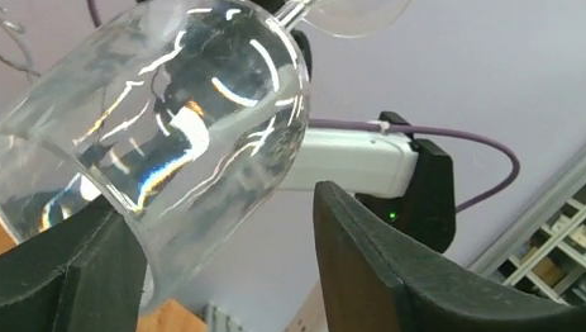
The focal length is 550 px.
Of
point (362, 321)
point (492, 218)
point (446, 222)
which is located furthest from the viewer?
point (492, 218)

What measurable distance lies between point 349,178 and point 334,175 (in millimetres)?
15

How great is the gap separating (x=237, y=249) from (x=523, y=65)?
55.4cm

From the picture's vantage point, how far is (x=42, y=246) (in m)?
0.089

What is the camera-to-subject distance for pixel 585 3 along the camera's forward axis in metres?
0.879

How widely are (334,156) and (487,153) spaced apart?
1.759ft

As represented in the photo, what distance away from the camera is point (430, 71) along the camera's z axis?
0.886 meters

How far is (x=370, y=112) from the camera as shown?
894 millimetres

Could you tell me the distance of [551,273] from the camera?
15.642ft

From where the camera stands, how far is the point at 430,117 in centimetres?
90.9

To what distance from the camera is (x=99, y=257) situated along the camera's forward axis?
8.9 centimetres

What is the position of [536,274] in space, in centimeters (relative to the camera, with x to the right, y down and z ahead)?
(198.3, 87.8, 482.3)

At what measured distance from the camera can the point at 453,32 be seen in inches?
34.31

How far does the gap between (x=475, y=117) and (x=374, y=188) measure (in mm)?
476

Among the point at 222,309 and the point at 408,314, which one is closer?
the point at 408,314

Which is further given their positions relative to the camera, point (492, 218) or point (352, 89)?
point (492, 218)

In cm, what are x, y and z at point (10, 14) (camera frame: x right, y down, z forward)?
(-44.1, -23.5, 79.3)

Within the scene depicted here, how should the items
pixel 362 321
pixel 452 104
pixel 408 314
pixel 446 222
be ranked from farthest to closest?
pixel 452 104 → pixel 446 222 → pixel 362 321 → pixel 408 314

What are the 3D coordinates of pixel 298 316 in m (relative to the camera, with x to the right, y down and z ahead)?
(0.003, 0.163, 0.619)

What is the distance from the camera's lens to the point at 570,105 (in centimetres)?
92.7

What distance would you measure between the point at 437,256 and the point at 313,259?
88.5 centimetres

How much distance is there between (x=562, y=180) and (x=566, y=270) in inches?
166.54

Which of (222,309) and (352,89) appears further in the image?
(222,309)
